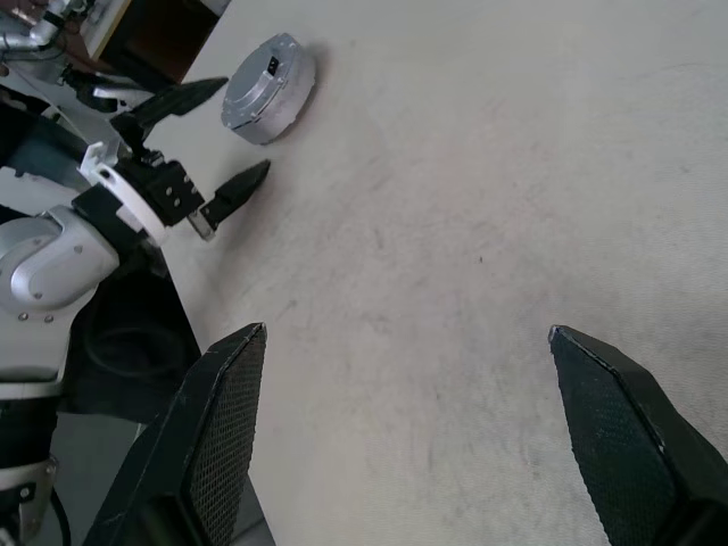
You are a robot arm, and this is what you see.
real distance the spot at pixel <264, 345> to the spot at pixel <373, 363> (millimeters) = 126
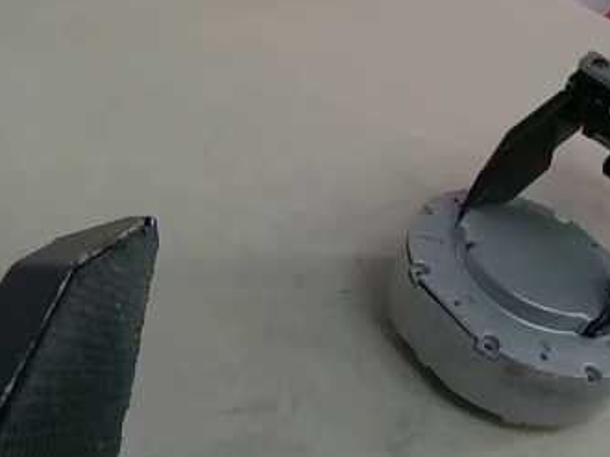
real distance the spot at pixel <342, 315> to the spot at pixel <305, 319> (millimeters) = 15
